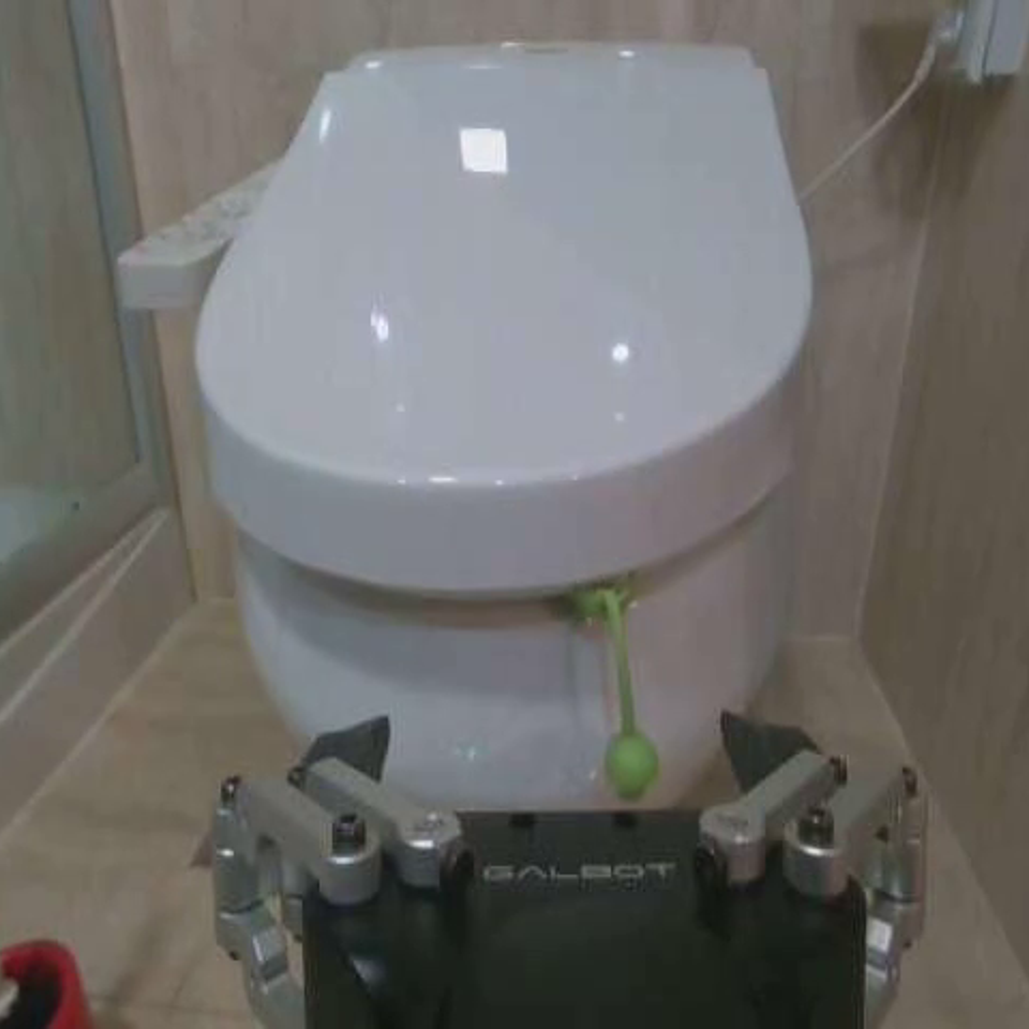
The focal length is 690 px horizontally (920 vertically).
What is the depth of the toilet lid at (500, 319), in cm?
35.2
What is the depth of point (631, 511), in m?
0.249
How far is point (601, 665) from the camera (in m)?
0.263
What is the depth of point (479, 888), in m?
0.119
